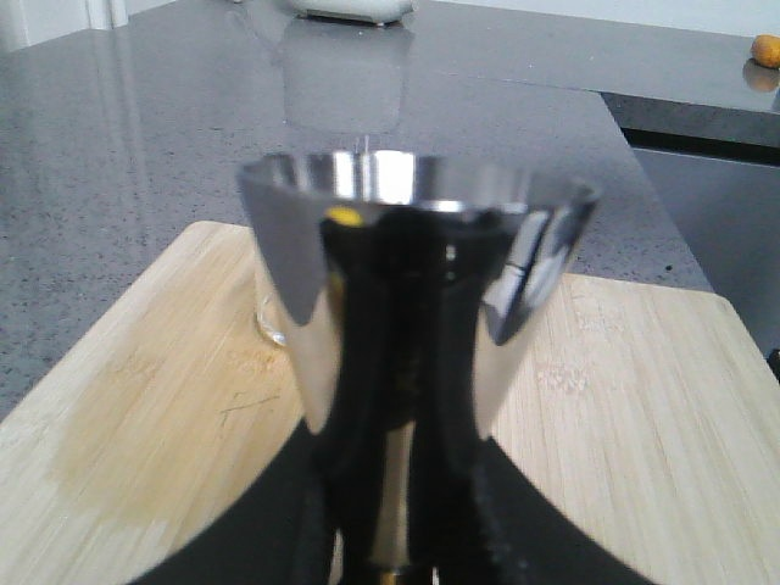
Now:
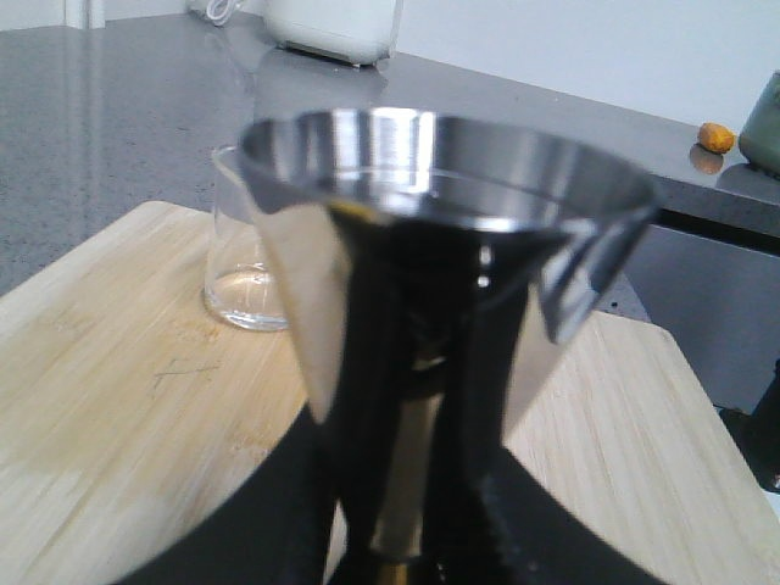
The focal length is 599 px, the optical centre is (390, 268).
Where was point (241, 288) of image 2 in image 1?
hidden
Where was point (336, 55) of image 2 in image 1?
[359, 17]
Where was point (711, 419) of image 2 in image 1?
[775, 397]
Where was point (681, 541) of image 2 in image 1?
[747, 537]
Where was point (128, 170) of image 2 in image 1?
[171, 183]
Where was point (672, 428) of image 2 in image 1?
[734, 411]
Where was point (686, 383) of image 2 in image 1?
[748, 357]
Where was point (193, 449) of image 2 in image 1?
hidden
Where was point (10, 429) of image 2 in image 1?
[98, 485]
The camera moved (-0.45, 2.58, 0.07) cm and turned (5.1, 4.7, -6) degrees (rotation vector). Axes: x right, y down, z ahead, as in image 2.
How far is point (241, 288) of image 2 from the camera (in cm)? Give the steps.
Same point in image 1: hidden, so can't triangulate
Estimated depth ~ 25.4 cm
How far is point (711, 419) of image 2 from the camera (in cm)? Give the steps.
Same point in image 1: (775, 397)
Lens distortion: small
Without the rotation = (775, 397) rotated by (-5.1, -4.7, 6) degrees = (700, 483)
Shift in y = 483 - 419 = 64 px
Pixels from centre = 483 - 268 = 215 px
Depth = (focal length * move down - pixels from centre * move ahead) / shift = (599 * 2.58 - 215 * 0.07) / 64 = (1545.42 - 15.05) / 64 = 1530.37 / 64 = 23.9 cm
